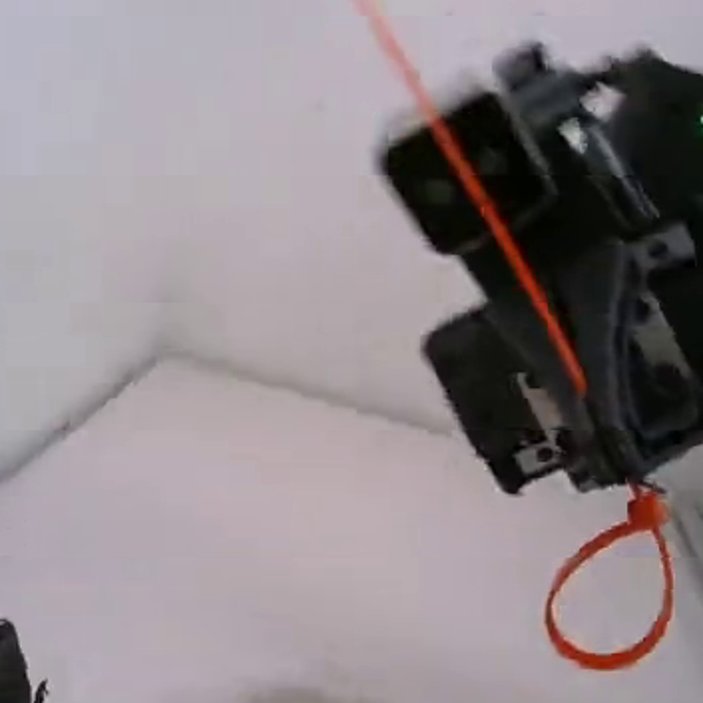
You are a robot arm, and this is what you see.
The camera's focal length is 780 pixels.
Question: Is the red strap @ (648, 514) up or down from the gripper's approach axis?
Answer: Down.

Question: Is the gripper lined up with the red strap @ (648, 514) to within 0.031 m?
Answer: No.

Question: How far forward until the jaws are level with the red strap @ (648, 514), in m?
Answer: 0.09 m.

